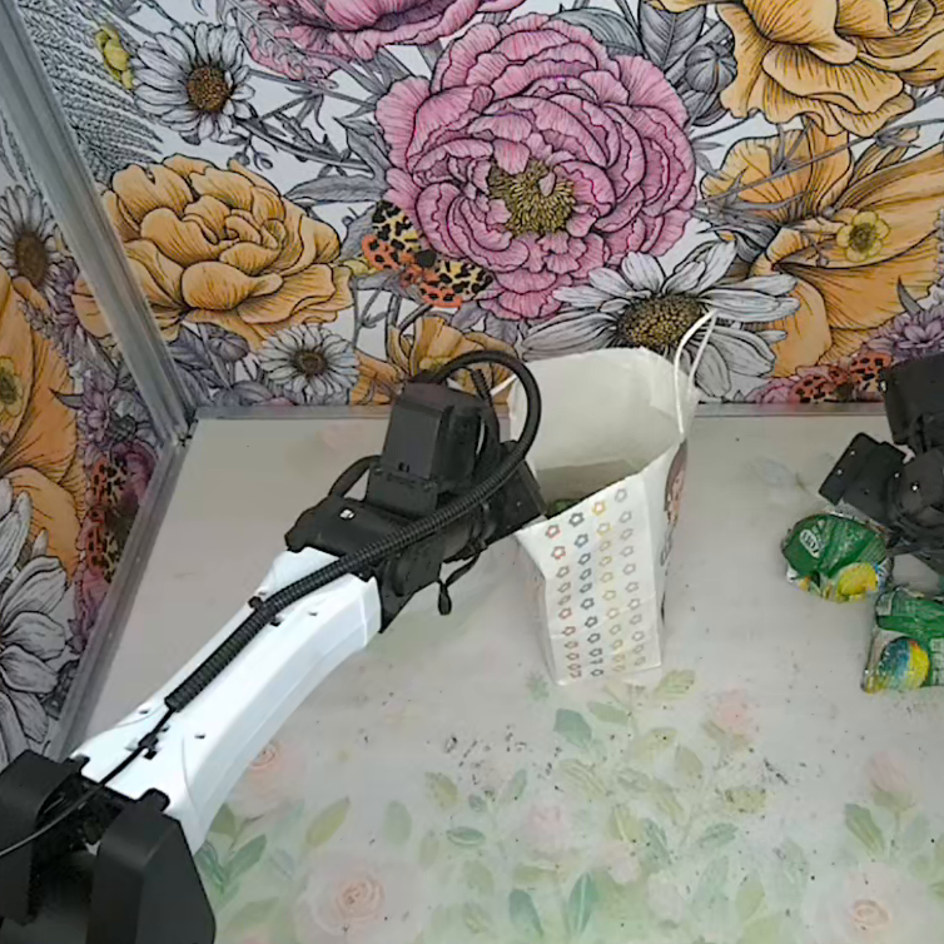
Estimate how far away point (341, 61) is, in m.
0.93
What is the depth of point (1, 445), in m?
0.91
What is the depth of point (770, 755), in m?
0.94
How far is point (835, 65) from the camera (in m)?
0.94
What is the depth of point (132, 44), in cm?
91.2
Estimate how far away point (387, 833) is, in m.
0.89
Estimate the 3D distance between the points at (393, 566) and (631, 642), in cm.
41.4
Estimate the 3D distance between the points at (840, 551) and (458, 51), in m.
0.64
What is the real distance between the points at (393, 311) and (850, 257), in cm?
54.6
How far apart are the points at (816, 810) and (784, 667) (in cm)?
15.5
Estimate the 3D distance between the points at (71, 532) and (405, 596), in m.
0.62
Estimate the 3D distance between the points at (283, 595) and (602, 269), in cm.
68.3
